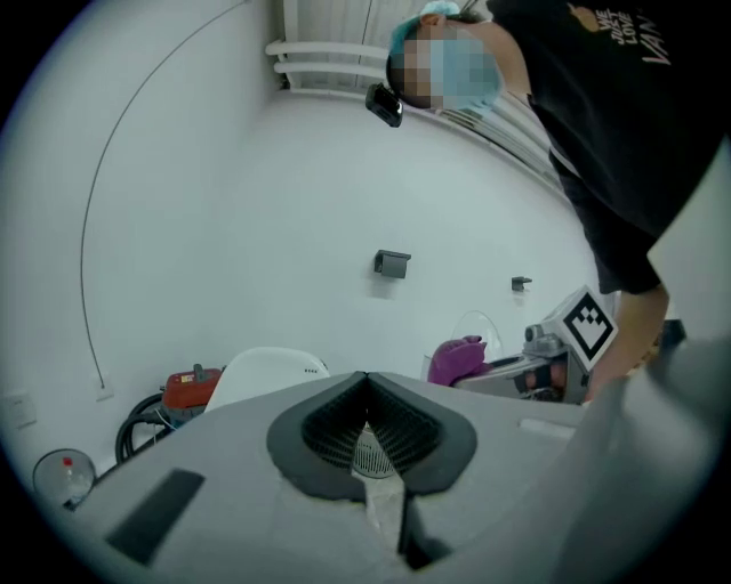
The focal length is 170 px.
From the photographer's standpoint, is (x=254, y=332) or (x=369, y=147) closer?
(x=254, y=332)

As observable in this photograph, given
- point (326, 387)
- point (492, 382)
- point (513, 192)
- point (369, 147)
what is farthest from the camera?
point (513, 192)

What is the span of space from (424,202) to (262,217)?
40.59 inches

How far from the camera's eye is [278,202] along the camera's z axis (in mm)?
907

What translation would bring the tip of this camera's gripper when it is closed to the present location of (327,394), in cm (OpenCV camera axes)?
(-2.8, 0.0, -3.1)

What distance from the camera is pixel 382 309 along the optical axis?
96.3cm

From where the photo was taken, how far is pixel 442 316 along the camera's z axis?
1.021m

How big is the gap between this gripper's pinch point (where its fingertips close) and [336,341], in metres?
0.855

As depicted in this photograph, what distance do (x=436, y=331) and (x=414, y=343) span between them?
0.555ft

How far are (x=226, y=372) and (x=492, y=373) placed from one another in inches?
28.44

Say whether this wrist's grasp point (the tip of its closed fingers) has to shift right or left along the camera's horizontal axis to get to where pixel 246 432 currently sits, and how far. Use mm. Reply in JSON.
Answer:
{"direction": "left", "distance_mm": 48}

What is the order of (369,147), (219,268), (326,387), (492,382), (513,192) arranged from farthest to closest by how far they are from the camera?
(513,192), (369,147), (219,268), (492,382), (326,387)

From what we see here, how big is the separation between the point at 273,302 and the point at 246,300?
0.550 ft

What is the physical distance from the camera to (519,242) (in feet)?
3.879

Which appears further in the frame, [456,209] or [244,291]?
[456,209]

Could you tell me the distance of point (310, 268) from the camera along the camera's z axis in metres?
0.918

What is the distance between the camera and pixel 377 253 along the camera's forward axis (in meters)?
0.919

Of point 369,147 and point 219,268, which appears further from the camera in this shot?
point 369,147

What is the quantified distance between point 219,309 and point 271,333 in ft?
1.158

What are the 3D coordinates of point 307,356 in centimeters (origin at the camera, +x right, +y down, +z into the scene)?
(-21.5, 24.7, 59.4)

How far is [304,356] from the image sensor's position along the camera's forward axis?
1.933 feet

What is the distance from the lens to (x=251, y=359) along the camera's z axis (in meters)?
0.527

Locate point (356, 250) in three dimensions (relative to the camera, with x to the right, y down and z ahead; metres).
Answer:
(-0.052, -0.225, 0.962)

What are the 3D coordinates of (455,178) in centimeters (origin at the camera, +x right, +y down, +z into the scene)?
(69.0, -86.6, 111.2)

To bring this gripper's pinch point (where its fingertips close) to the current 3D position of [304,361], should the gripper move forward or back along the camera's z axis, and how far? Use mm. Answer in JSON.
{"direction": "forward", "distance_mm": 467}

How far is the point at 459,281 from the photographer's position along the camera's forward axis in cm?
105.5

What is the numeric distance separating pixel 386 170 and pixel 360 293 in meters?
0.852
